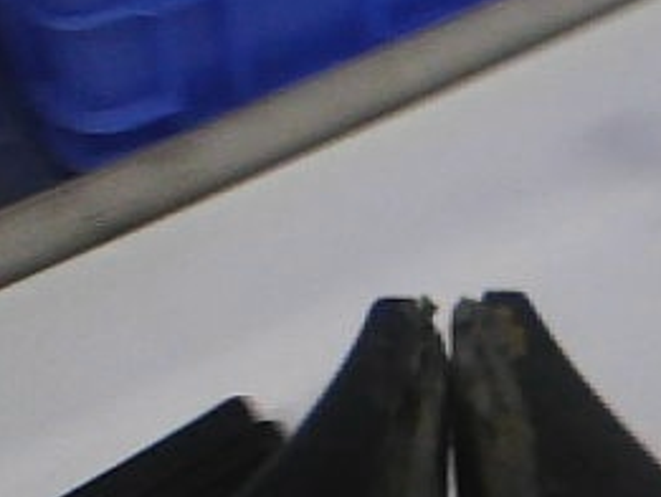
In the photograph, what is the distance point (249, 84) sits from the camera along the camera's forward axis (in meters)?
0.511

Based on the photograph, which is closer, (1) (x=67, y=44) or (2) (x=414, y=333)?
(2) (x=414, y=333)

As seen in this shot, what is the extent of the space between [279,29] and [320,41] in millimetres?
26

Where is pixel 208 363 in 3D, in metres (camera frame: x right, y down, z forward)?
(-0.044, 0.042, 0.476)

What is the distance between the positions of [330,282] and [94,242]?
0.099 meters

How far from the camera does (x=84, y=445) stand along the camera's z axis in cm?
45.8

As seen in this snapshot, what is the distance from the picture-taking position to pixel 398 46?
528 mm

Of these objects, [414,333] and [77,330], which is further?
[77,330]

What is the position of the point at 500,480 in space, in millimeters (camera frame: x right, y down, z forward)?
(13, 17, 94)

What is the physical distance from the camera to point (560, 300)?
479 mm

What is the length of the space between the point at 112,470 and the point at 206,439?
31 millimetres

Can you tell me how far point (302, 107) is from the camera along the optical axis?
52.4cm

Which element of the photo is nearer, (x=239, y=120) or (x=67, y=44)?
(x=67, y=44)

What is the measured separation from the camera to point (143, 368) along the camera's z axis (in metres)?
0.477

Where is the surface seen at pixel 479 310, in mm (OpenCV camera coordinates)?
(14, 6, 120)

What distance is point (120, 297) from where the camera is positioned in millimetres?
499

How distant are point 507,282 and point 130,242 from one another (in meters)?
0.154

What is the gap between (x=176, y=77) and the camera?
1.600 ft

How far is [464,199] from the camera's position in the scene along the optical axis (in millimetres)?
517

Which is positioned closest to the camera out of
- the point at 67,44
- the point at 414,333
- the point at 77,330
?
the point at 414,333

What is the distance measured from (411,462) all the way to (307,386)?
1.220 ft

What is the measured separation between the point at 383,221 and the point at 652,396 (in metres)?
0.131

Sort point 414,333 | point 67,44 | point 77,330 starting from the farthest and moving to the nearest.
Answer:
point 77,330 > point 67,44 > point 414,333
